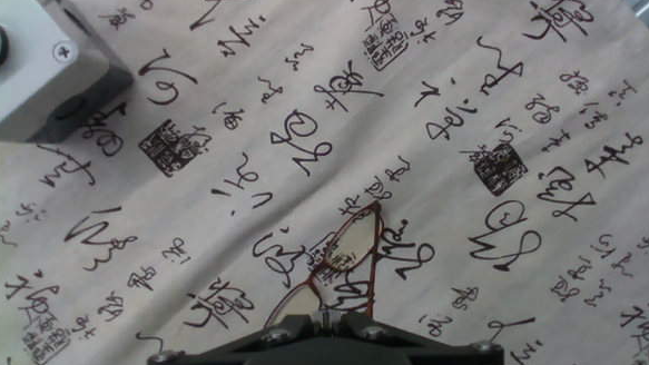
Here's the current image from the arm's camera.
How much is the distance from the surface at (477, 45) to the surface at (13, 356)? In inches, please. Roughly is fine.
15 inches
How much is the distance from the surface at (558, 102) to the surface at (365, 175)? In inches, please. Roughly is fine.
6 inches
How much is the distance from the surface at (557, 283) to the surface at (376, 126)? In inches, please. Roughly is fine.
7 inches
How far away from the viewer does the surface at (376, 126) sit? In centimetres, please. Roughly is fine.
35 centimetres
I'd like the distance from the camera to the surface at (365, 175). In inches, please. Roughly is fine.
14 inches
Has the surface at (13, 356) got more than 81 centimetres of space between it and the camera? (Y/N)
N
